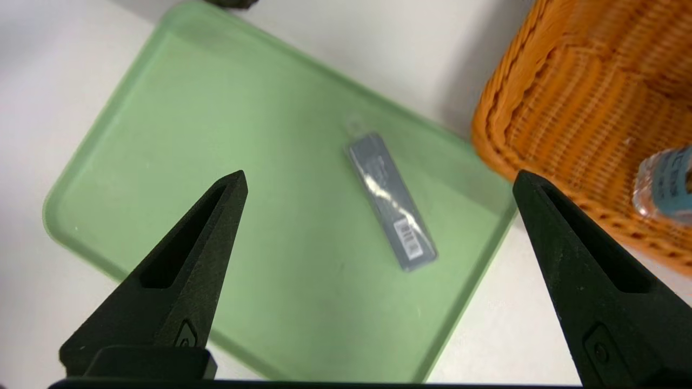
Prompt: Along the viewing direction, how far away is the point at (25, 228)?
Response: ~0.34 m

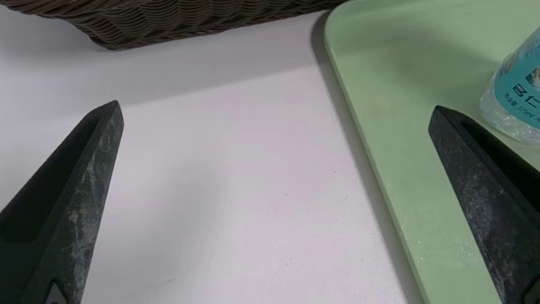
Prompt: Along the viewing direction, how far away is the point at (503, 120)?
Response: ~0.29 m

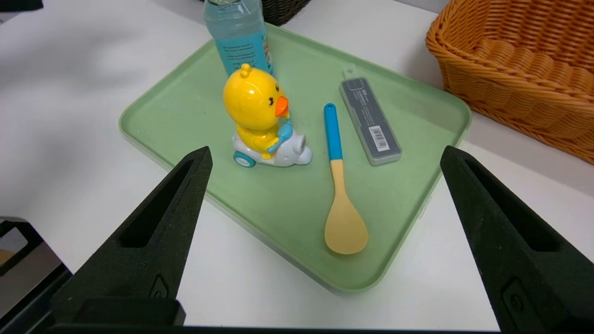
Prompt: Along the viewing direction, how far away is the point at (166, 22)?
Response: ~0.52 m

